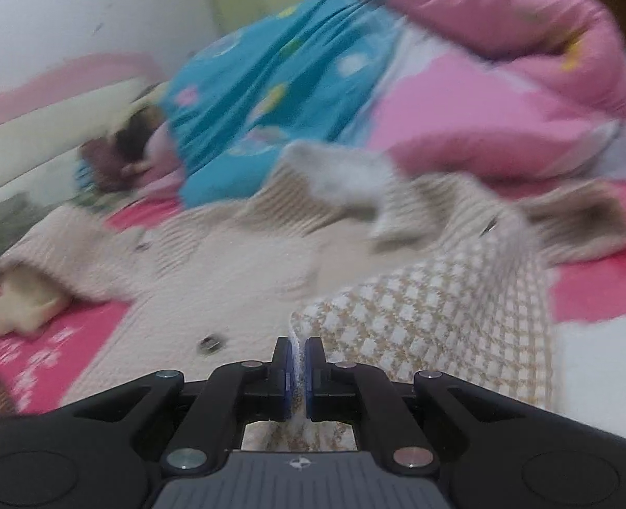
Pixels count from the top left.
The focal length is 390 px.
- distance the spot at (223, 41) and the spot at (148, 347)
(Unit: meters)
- Somewhere around 0.769 m.
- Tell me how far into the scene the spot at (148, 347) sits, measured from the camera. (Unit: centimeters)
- Depth: 44.8 cm.
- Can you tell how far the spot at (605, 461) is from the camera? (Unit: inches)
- That's 1.9 in.
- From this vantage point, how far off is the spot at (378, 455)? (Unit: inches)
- Roughly 2.5 in from the viewpoint.
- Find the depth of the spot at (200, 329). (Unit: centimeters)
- 46.2 cm, roughly.
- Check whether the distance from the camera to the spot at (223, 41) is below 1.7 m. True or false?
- True.
